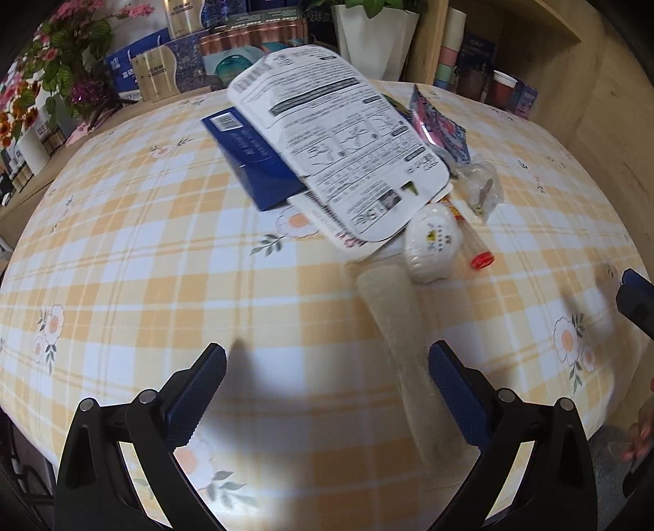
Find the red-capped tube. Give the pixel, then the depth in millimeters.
x=476, y=249, 156 millimeters
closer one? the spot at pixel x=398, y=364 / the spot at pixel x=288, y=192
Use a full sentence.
Of the spot at pixel x=398, y=364 and the spot at pixel x=288, y=192, the camera is closer to the spot at pixel x=398, y=364.
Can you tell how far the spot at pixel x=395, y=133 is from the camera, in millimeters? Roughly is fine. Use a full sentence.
The distance from the camera to the spot at pixel x=395, y=133 is 164 millimeters.
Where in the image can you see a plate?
I don't see any plate in this image.
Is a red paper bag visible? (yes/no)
no
